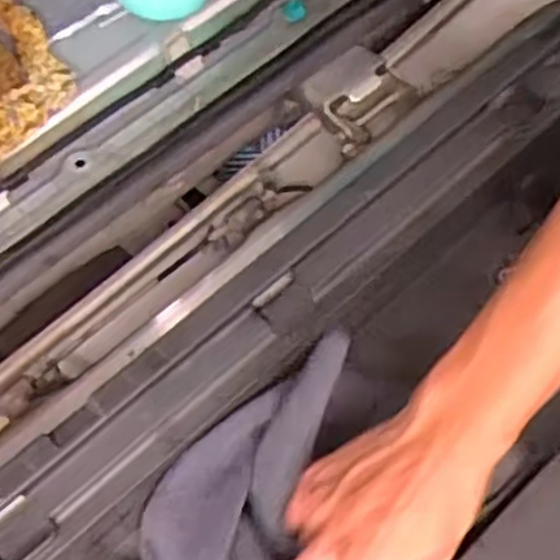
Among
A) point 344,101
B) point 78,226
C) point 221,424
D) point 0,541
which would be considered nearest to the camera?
point 0,541

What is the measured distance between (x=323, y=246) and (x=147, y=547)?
0.220 metres

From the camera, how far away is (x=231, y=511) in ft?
1.504

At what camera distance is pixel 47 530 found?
44.0cm

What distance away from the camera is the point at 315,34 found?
63.5 centimetres

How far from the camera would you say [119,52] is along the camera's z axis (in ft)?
2.117

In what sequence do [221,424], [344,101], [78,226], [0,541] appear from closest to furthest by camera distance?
[0,541]
[221,424]
[78,226]
[344,101]

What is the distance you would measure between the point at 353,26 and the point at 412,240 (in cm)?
19.0

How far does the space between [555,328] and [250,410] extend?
187 mm

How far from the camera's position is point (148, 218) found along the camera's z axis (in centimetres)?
67.9

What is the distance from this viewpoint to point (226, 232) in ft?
1.960

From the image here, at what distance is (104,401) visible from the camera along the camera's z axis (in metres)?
0.471

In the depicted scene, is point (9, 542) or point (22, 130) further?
point (22, 130)

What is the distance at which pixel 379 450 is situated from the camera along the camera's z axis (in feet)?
1.407

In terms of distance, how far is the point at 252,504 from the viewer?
468 mm

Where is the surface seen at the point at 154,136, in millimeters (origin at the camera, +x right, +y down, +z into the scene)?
(-90, -102, 589)

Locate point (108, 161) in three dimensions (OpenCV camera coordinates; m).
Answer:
(-0.122, -0.084, 0.579)

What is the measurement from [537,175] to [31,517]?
0.414 m

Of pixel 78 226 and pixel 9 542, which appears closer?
pixel 9 542

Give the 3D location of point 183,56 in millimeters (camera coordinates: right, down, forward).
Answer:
(-74, -170, 632)

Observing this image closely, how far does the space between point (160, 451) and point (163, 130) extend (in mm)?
244

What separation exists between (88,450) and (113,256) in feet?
0.788
